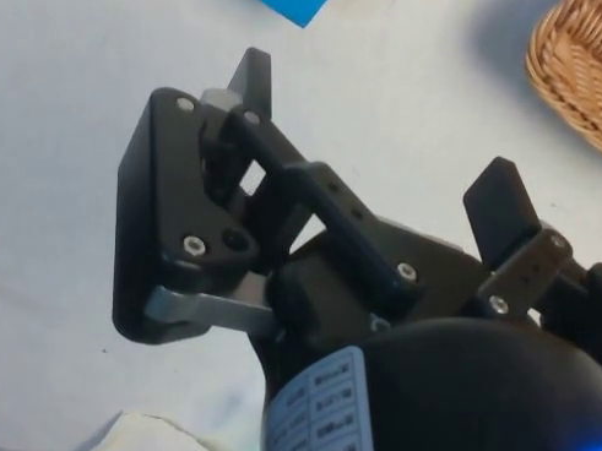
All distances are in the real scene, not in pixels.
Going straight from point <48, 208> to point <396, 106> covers 26.1 centimetres.
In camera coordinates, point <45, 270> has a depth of 58.2 centimetres.
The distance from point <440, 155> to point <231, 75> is 15.8 centimetres.
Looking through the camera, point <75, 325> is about 62.4 centimetres away.
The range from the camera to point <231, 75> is 47.9 centimetres.
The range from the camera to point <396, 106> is 49.9 centimetres.
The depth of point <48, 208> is 54.3 centimetres.
